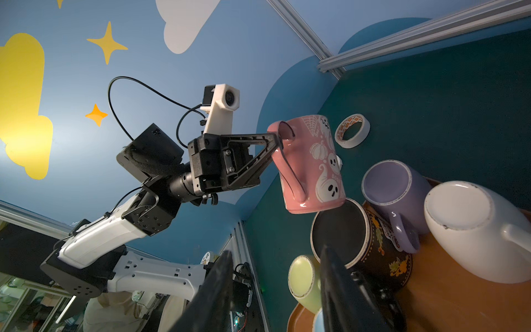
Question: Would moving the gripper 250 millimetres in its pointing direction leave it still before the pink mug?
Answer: no

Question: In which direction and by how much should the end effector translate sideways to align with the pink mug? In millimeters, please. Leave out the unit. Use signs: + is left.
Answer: -58

